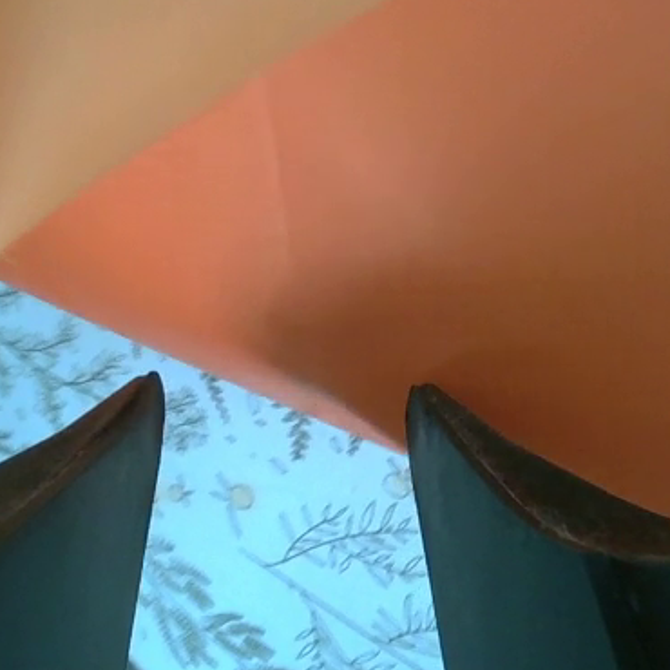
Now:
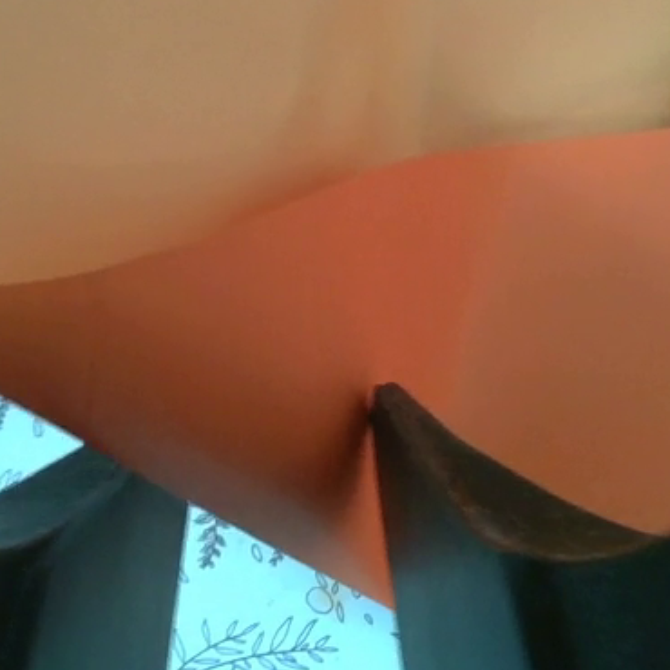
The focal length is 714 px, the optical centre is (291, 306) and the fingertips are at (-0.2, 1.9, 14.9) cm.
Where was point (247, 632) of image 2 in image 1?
[339, 516]
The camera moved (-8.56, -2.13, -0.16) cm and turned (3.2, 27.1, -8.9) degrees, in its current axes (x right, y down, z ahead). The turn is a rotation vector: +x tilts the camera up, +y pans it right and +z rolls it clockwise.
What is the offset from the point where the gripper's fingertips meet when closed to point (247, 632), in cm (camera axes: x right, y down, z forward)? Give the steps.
Same point in image 1: (339, 516)
Lens distortion: small
With the camera's turn undone = (339, 516) rotated by (-3.2, -27.1, 8.9) degrees = (-60, 561)
Parallax in x = -60 - 247 = -307 px
Pixels from centre = -60 - 291 = -351 px
Depth = (focal length * move right - pixels from centre * move ahead) / parallax = (714 * (-8.56) - (-351) * (-0.16)) / (-307) = (-6111.84 - 56.16) / (-307) = -6168 / (-307) = 20.1 cm
Right of the camera = (x - centre x) * depth / focal length = (247 - 291) * 20.1 / 714 = -1.2 cm
Down from the camera = (y - centre y) * depth / focal length = (632 - 306) * 20.1 / 714 = 9.2 cm
From the fingertips = (right, down, depth) - fingertips = (-1.2, 9.2, 20.1) - (-0.2, 1.9, 14.9) = (-1.0, 7.3, 5.2) cm
Between the fingers? no
